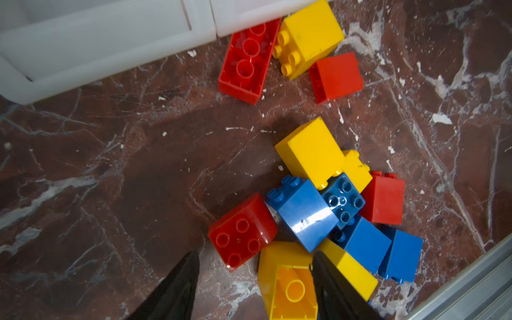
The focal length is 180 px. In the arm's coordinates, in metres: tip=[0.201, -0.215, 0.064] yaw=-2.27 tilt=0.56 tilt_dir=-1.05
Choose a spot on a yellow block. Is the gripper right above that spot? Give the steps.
Yellow block: pixel (360, 278)
Spot straight below the gripper: (244, 237)
Error right in the picture ~ 0.071 m
Error up in the picture ~ -0.022 m
Picture right, in the arm's axes = (cos(yaw), sin(yaw)) = (cos(-2.27), sin(-2.27)) = (-0.644, -0.765)
Picture up, in the arm's axes = (-sin(yaw), cos(yaw)) = (0.765, -0.644)
Move = error right * picture right + error up * picture up = 0.071 * (-0.644, -0.765) + (-0.022) * (0.765, -0.644) = (-0.063, -0.040) m
Target = tip + move = (0.201, -0.215) + (-0.063, -0.040) = (0.138, -0.255) m
Distance to move = sqrt((-0.063)**2 + (-0.040)**2) = 0.075 m
Lined up (within 0.02 m)? 0.075 >= 0.02, so no
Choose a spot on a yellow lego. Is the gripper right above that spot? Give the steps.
Yellow lego: pixel (310, 35)
Spot straight below the gripper: (244, 237)
Error right in the picture ~ 0.045 m
Error up in the picture ~ 0.136 m
Picture right, in the arm's axes = (cos(yaw), sin(yaw)) = (cos(-2.27), sin(-2.27)) = (-0.644, -0.765)
Picture up, in the arm's axes = (-sin(yaw), cos(yaw)) = (0.765, -0.644)
Move = error right * picture right + error up * picture up = 0.045 * (-0.644, -0.765) + 0.136 * (0.765, -0.644) = (0.075, -0.122) m
Target = tip + move = (0.201, -0.215) + (0.075, -0.122) = (0.276, -0.337) m
Distance to move = sqrt(0.075**2 + (-0.122)**2) = 0.143 m
Lined up (within 0.02 m)? 0.143 >= 0.02, so no
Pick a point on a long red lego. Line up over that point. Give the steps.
Long red lego: pixel (242, 77)
Spot straight below the gripper: (244, 237)
Error right in the picture ~ -0.002 m
Error up in the picture ~ 0.107 m
Picture right, in the arm's axes = (cos(yaw), sin(yaw)) = (cos(-2.27), sin(-2.27)) = (-0.644, -0.765)
Picture up, in the arm's axes = (-sin(yaw), cos(yaw)) = (0.765, -0.644)
Move = error right * picture right + error up * picture up = -0.002 * (-0.644, -0.765) + 0.107 * (0.765, -0.644) = (0.083, -0.067) m
Target = tip + move = (0.201, -0.215) + (0.083, -0.067) = (0.284, -0.282) m
Distance to move = sqrt(0.083**2 + (-0.067)**2) = 0.107 m
Lined up before moving (within 0.02 m)? 0.107 >= 0.02, so no
